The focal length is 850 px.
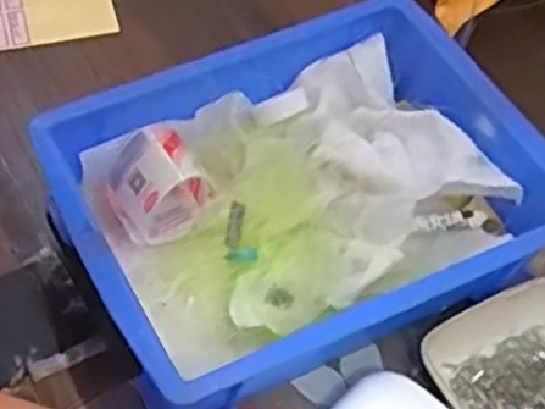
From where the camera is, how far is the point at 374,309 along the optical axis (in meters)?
0.406

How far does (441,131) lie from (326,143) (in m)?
0.067

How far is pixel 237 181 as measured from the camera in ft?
1.623

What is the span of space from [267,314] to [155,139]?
0.111m

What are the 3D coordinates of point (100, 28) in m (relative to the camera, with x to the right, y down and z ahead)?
(-0.120, -0.122, 0.587)

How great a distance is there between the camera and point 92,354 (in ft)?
1.465

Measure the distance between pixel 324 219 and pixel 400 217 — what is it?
3.8 cm

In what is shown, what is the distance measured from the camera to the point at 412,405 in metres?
0.439

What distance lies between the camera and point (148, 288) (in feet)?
1.478

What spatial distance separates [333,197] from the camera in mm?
466

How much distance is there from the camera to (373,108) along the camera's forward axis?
1.685 feet

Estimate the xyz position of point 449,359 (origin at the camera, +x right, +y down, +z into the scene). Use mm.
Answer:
(90, 82, 468)

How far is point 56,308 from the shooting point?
454 millimetres

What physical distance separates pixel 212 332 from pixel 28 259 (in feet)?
0.381

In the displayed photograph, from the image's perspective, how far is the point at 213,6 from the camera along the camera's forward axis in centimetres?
62.4

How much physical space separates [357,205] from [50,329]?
17.7 centimetres

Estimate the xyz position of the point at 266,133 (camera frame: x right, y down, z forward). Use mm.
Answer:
(-5, -40, 503)
